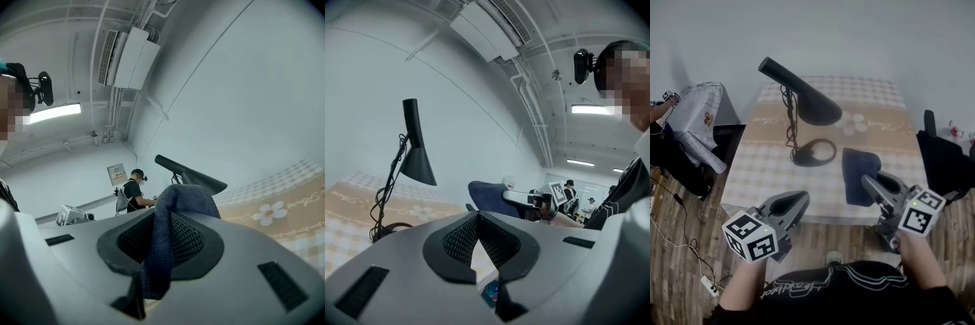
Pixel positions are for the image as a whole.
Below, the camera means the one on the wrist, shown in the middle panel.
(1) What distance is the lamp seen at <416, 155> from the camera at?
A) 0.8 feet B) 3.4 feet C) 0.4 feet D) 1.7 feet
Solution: A)
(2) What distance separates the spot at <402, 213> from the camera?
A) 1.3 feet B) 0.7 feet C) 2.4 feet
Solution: A)
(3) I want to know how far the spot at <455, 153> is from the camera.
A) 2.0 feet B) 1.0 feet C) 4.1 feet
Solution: C)
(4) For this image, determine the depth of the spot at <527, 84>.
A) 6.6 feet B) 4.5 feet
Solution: B)
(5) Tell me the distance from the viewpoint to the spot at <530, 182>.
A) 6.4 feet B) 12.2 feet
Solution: B)
